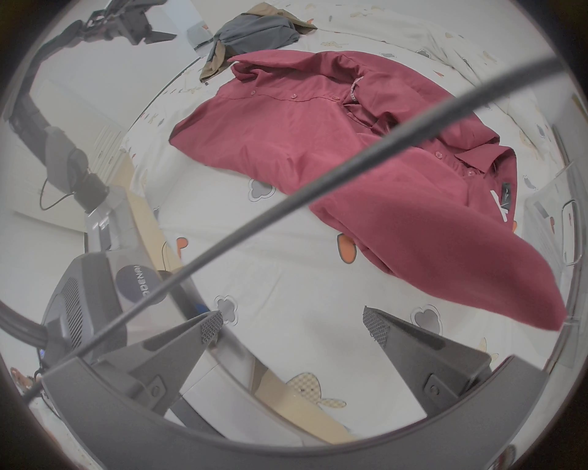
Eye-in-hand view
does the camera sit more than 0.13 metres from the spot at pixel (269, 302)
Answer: yes
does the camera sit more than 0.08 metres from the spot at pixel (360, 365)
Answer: yes
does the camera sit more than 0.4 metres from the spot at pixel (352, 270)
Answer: no
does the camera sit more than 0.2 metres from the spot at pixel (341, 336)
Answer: no
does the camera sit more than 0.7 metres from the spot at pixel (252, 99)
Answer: no
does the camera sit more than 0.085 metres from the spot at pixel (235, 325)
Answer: yes
